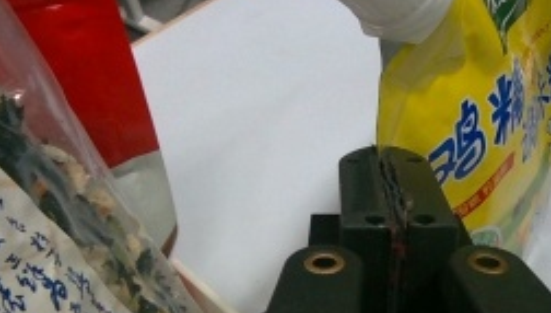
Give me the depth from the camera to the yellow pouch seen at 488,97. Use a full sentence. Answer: In camera coordinates, the yellow pouch seen at 488,97 has a depth of 121 millimeters.
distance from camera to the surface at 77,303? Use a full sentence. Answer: The range from the camera to the surface at 77,303 is 113 millimeters.
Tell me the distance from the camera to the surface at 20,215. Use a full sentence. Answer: The surface at 20,215 appears at a camera distance of 106 millimeters.
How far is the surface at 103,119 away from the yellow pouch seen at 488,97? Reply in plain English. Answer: Straight-line distance, the surface at 103,119 to the yellow pouch seen at 488,97: 116 millimeters.
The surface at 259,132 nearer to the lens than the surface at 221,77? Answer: yes
